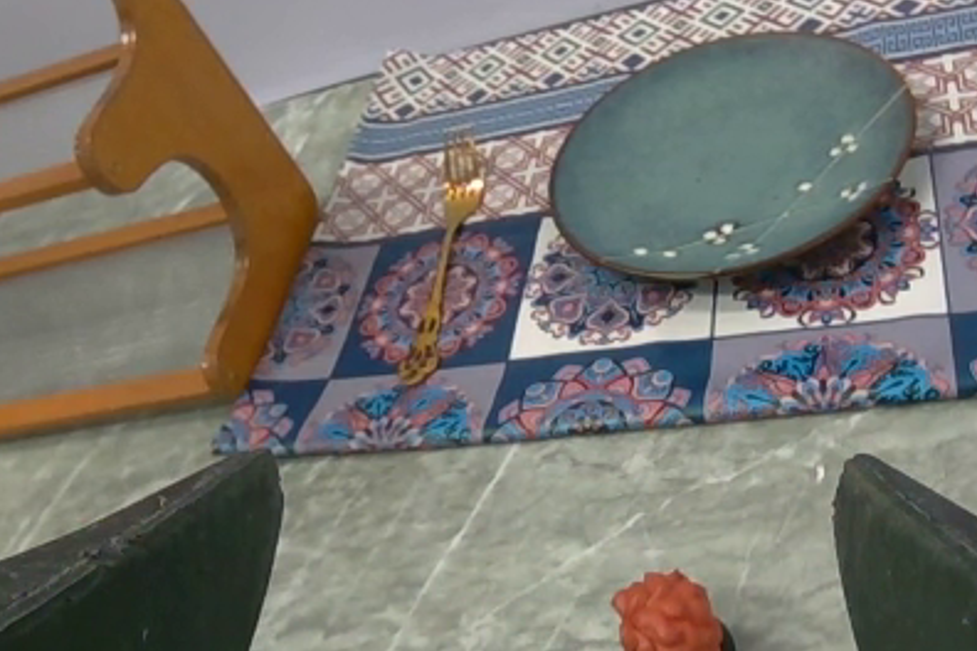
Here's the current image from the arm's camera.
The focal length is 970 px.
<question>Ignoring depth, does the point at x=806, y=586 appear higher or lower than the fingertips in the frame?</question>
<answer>lower</answer>
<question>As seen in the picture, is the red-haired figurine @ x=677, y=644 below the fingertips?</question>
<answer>yes</answer>
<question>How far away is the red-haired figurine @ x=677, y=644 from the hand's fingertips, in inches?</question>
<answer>8.8in</answer>
